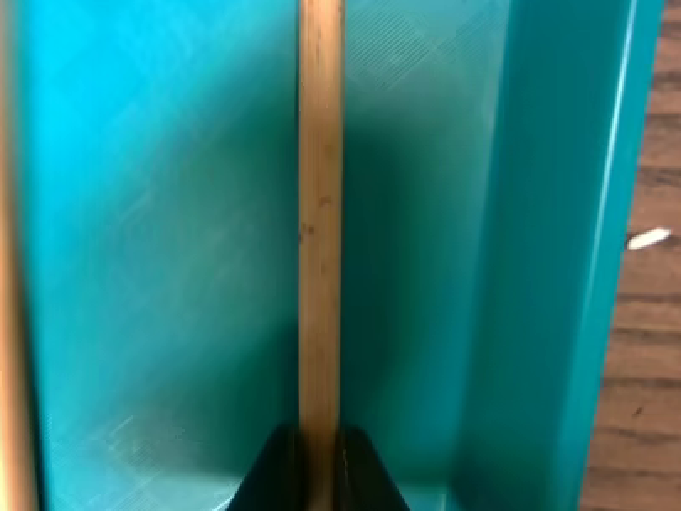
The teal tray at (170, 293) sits 9.5 cm from the camera.
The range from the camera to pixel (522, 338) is 8.6 cm.
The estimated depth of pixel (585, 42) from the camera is 7.7 cm.
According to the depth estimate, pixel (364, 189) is 9.3 cm from the camera.
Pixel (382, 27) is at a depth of 8.8 cm.
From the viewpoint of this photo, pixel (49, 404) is 9.9 cm away.
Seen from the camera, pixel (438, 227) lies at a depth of 9.4 cm.
